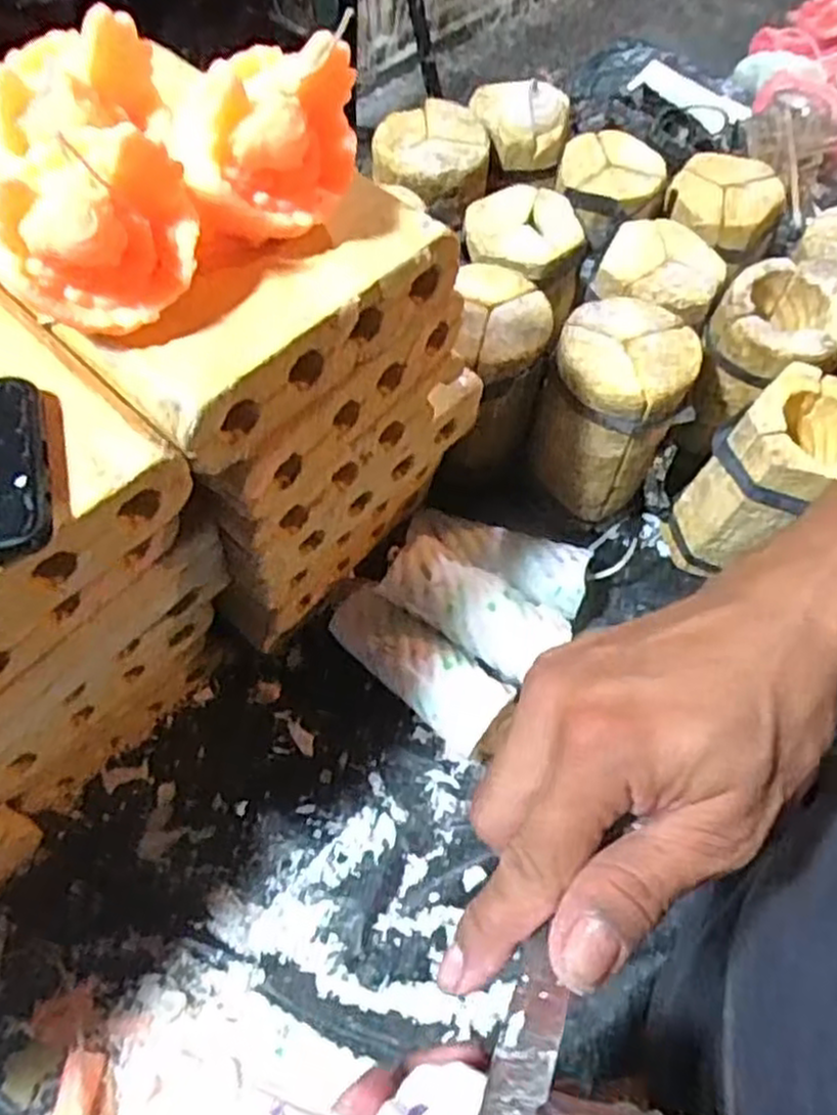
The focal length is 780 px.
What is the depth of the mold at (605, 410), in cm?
57.0
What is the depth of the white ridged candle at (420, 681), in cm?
55.7
